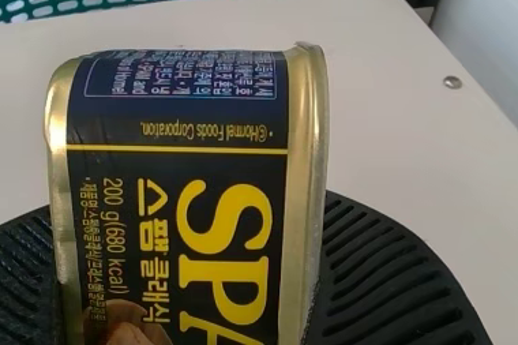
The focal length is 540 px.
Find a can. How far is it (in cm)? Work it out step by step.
Pixel: (190, 153)
Edge pixels: (55, 255), (318, 255)
Size in pixels = 318 − 55 = 263 px
Real size ≈ 4.5 cm
Distance from the camera = focal length × real size ÷ size in pixels = 540 × 4.5 ÷ 263 = 9.2 cm
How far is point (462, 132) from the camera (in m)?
0.388
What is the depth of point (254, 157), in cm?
8.5
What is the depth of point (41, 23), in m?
0.479
